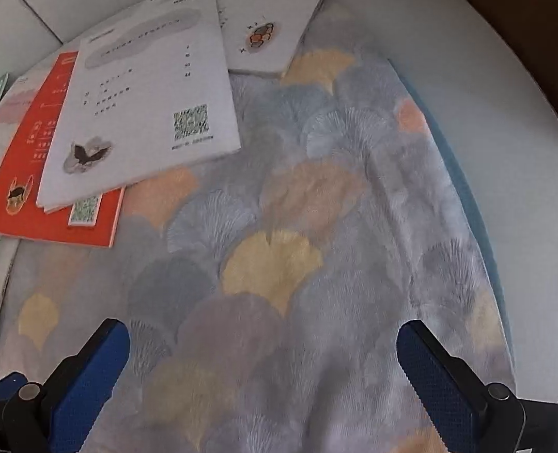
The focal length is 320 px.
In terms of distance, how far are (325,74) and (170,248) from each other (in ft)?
0.467

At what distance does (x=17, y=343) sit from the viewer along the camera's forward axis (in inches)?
6.60

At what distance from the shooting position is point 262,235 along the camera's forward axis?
0.531ft

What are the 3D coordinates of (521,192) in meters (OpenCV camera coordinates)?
(0.144, -0.020, 0.148)

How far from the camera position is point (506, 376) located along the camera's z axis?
12.0 cm

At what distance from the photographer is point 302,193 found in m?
0.165

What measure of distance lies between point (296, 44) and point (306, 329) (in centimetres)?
18.4

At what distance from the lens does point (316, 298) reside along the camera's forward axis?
0.149m

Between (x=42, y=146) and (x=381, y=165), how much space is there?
0.841ft

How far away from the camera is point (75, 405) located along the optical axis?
6.0 centimetres

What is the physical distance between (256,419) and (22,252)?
0.209m

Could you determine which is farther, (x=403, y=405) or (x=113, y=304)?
(x=113, y=304)

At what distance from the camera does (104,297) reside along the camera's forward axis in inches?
6.54

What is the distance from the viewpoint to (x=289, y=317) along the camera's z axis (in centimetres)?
14.8

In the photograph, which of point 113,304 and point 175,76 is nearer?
point 113,304

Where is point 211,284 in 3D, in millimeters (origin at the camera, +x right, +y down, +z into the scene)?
(-35, 30, 159)

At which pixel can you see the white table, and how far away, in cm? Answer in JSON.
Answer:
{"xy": [490, 82], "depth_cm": 17.2}

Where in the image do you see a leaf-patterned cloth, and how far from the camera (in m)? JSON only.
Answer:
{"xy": [309, 279], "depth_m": 0.152}

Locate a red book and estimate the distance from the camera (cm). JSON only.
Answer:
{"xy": [20, 168], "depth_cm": 20.0}
